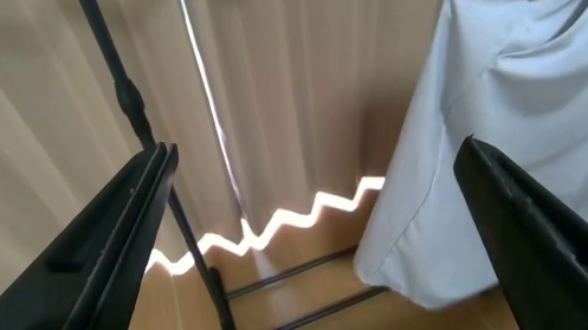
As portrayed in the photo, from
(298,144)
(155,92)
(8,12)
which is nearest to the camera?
(8,12)

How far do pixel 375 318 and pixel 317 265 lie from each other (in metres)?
0.241

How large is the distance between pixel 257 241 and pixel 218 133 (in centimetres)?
48.9

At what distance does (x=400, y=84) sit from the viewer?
1141mm

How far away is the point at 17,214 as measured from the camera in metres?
0.961

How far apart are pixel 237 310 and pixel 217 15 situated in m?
0.838

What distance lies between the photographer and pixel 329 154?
123.6 cm

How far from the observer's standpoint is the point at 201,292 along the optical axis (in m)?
1.229

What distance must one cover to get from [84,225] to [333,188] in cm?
128.3

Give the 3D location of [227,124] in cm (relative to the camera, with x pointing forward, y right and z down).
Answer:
(98.6, -17.0, -10.3)

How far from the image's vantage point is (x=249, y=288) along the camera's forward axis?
3.954 feet

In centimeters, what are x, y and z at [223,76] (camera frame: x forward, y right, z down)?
(88.7, -16.4, -20.4)

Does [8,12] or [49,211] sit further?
[49,211]

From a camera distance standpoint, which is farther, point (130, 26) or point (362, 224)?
point (362, 224)

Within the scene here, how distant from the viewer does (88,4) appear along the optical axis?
0.466 m

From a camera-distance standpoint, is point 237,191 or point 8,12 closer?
point 8,12

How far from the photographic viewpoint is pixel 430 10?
1008 mm

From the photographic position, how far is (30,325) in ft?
0.272

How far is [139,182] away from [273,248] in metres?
1.224

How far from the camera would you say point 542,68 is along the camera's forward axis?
0.430 m

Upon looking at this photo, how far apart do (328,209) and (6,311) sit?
134.4 centimetres

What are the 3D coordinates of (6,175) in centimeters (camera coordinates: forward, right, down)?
(88.5, -67.4, 2.5)

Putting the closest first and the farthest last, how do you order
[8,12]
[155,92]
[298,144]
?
[8,12]
[155,92]
[298,144]
